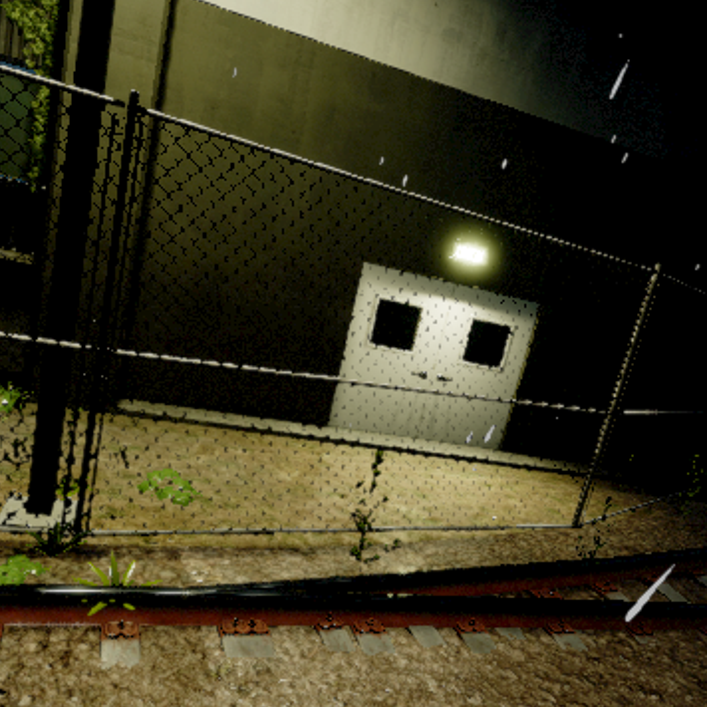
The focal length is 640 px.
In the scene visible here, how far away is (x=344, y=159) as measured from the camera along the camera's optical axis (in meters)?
8.88

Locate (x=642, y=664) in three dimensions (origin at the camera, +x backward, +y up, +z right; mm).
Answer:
(-4361, -2265, 2093)

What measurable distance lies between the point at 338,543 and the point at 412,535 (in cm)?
93

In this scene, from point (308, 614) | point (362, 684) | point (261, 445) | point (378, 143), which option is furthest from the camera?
point (378, 143)

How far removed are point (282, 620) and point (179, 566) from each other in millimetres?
1011

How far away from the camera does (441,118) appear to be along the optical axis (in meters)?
9.14

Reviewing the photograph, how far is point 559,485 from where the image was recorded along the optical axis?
373 inches

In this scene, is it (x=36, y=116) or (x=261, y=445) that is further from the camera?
(x=36, y=116)

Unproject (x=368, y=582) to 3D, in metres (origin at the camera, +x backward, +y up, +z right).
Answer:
(-4.29, -1.62, 0.11)

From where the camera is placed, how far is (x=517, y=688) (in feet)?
12.3

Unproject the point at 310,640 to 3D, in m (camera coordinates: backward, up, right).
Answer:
(-3.80, -1.81, -0.27)

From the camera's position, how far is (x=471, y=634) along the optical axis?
13.9 ft

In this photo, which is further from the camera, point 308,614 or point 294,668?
point 308,614

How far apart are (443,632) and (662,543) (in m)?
4.05

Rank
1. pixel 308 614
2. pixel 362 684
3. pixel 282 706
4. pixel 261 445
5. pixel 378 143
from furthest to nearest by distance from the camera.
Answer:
pixel 378 143 → pixel 261 445 → pixel 308 614 → pixel 362 684 → pixel 282 706

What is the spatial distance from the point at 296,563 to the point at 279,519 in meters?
1.07

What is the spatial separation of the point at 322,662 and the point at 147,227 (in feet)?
20.8

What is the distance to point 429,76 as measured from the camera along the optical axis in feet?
29.5

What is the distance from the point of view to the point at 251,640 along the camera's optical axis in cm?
363

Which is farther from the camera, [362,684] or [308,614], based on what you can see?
[308,614]

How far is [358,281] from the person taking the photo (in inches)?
363

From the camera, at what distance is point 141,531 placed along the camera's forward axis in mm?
4818

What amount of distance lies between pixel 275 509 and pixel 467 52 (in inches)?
264
